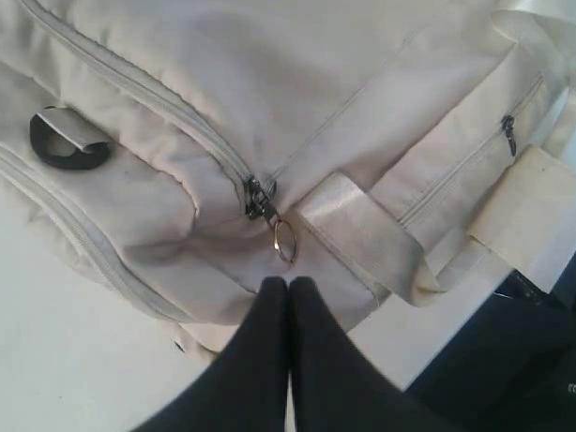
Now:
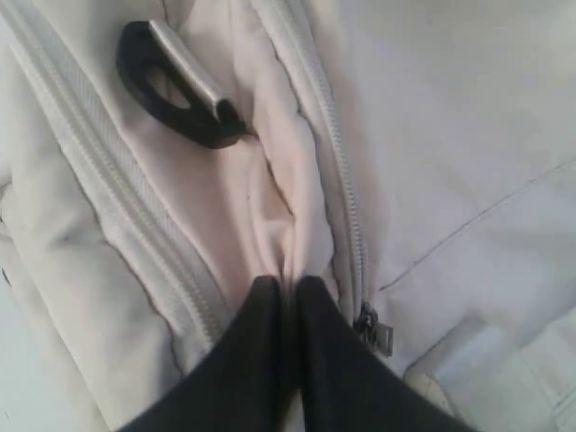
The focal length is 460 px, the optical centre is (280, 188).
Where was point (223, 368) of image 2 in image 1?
on the gripper
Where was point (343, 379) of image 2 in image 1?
on the gripper
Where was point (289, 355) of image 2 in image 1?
on the gripper
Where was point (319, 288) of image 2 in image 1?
on the gripper
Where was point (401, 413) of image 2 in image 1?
on the gripper
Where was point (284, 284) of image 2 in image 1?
on the gripper
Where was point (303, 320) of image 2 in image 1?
on the gripper
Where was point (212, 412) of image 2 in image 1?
on the gripper
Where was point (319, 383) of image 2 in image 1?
on the gripper
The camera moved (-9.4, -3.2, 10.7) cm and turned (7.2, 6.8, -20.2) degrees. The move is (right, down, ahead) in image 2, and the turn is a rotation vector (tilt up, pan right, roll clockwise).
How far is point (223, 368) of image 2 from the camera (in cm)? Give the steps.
In image 1: it moves with the camera, so can't triangulate
Depth ≈ 7.7 cm
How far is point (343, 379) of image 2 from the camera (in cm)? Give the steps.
In image 1: it moves with the camera, so can't triangulate
Depth ≈ 7.3 cm
